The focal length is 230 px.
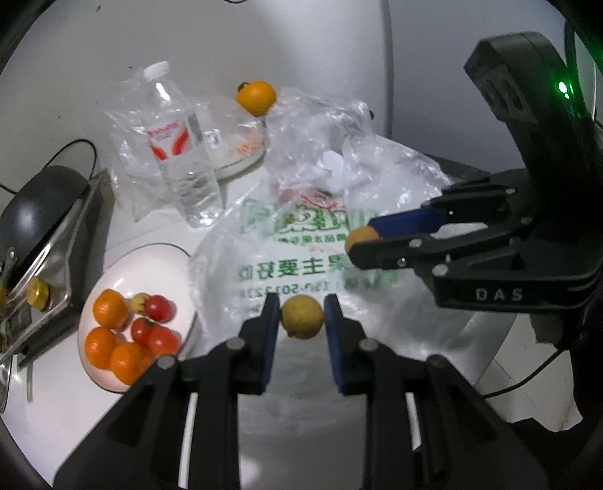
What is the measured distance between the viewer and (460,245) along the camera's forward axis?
8.6 centimetres

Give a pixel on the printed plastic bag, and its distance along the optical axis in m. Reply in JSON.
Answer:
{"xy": [286, 264], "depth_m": 0.239}

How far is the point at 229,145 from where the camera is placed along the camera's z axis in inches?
13.95

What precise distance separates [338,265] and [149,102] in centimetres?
28.1

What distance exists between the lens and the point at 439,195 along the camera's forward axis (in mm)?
224

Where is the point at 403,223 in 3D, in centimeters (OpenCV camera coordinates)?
(7.1, -1.4, 14.7)

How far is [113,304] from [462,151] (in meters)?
0.75

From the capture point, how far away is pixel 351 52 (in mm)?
564

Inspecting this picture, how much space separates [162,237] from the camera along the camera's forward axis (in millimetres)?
300

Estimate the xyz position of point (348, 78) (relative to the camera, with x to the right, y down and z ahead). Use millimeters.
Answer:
(164, -558, 625)

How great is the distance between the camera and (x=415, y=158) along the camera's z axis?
26.0 centimetres

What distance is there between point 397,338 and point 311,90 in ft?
2.31

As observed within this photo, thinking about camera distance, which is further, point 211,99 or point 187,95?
point 187,95

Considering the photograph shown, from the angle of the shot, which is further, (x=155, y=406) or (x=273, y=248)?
(x=273, y=248)

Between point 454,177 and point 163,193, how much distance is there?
0.46m

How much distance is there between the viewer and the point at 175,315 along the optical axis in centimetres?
19.7

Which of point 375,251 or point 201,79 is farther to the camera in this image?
point 201,79

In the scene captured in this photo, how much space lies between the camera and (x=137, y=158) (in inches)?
10.38
